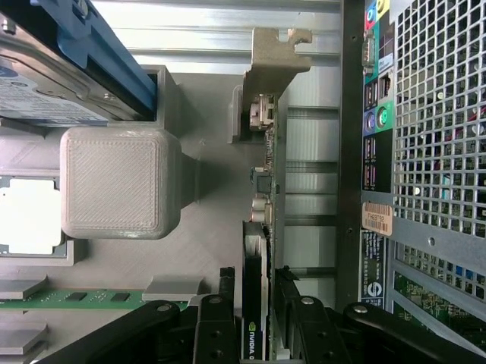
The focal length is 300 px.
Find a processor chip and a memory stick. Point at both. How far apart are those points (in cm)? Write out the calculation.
Processor chip: at (27, 214), depth ~ 19.5 cm
Memory stick: at (75, 296), depth ~ 19.9 cm
Offset across the image ~ 6.3 cm
Depth offset = 19.9 - 19.5 = 0.4 cm
Distance = sqrt(offset across the image**2 + depth offset**2) = sqrt(6.3**2 + 0.4**2) = 6.3 cm
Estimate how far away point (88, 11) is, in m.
0.093
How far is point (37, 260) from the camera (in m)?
0.200
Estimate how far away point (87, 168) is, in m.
0.073
